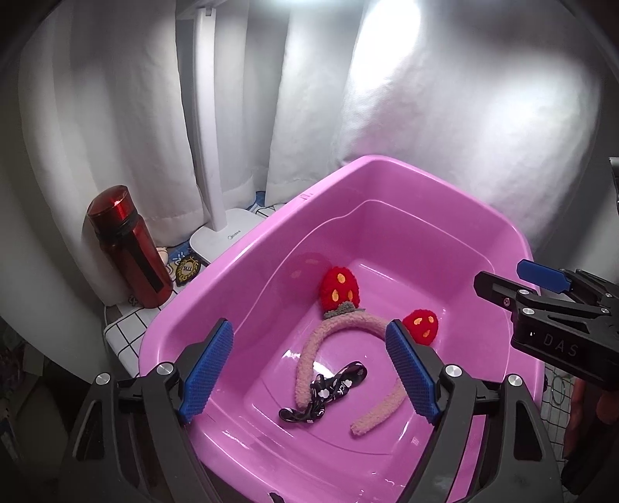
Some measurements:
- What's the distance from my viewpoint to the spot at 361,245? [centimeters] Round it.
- Around 37 cm.
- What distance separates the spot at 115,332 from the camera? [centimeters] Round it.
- Around 24 cm.
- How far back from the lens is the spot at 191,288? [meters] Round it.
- Around 0.13 m.
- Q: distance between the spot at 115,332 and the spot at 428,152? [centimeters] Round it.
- Around 53 cm.
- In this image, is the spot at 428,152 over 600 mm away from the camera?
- No.
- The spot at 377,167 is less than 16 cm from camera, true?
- No.
